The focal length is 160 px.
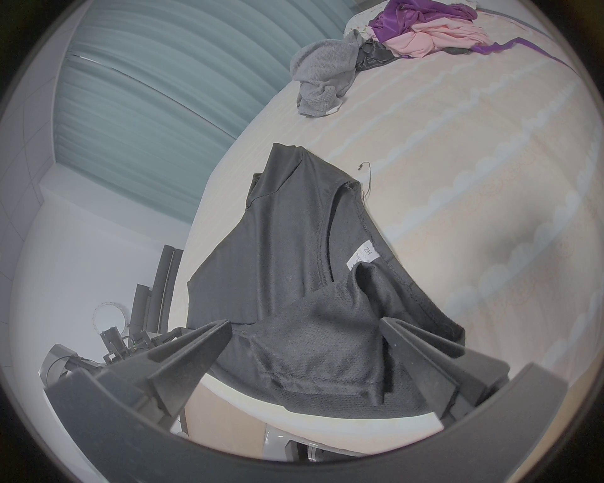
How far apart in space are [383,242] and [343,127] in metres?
0.214

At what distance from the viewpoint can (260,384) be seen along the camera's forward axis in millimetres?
158

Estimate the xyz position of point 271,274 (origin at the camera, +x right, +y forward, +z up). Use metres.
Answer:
(-0.042, 0.220, -0.046)

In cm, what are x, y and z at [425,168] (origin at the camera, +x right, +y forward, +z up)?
(11.9, 12.6, 7.1)

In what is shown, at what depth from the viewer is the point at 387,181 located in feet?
0.499

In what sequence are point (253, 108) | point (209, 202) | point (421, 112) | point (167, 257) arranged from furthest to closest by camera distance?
1. point (167, 257)
2. point (253, 108)
3. point (209, 202)
4. point (421, 112)

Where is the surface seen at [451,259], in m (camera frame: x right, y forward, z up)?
(0.110, 0.094, -0.014)

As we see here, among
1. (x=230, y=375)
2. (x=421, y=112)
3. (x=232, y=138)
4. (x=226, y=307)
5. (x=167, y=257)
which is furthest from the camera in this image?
(x=167, y=257)

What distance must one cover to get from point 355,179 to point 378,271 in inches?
4.28

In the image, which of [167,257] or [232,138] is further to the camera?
[167,257]

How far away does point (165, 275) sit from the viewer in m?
1.719

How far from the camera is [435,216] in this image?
11.1cm

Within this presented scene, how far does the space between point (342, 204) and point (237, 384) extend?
286 millimetres

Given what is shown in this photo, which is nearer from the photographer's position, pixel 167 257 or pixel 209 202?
pixel 209 202

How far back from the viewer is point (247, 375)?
0.588 ft

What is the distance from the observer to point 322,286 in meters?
0.158

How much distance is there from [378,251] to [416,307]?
2.15 inches

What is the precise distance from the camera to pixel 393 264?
12.2 cm

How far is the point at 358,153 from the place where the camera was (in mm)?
191

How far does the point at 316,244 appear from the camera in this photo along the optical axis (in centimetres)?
18.3

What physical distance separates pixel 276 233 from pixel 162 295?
227.7cm

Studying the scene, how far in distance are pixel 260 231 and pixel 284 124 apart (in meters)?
0.376

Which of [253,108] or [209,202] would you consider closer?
[209,202]
